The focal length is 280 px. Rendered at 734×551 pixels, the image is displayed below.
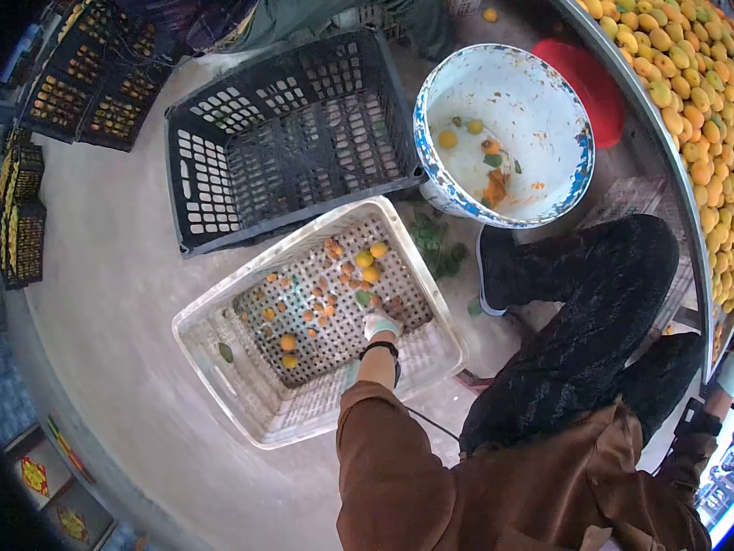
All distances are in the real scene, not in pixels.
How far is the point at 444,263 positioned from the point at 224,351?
1.949ft

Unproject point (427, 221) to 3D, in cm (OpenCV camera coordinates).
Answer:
(15.0, -13.7, 68.9)

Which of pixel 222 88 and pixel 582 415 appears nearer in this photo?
pixel 582 415

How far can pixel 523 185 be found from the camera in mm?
565

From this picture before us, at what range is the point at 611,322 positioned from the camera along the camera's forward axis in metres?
0.258

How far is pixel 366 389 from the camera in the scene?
350mm

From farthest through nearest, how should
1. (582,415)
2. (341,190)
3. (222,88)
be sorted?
(341,190)
(222,88)
(582,415)

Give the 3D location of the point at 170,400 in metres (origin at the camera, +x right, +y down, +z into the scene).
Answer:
(-0.785, 0.497, 0.833)

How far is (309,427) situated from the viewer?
534mm

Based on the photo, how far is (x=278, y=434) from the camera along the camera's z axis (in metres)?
0.547

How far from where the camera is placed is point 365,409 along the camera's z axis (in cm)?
32.9

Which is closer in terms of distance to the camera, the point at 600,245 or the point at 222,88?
the point at 600,245

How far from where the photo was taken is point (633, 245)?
24.3 cm

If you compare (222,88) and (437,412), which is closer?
(222,88)

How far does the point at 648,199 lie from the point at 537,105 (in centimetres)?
40.1

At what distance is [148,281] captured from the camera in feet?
2.443

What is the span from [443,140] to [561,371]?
1.928 feet

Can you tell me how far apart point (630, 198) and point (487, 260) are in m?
0.488

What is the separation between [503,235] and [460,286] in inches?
7.05

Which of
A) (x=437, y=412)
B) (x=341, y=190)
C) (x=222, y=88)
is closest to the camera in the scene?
(x=222, y=88)

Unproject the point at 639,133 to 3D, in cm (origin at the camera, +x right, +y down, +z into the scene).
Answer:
(96.9, -50.1, 54.5)

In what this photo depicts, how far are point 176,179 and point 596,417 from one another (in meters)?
0.838

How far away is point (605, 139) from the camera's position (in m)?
0.588
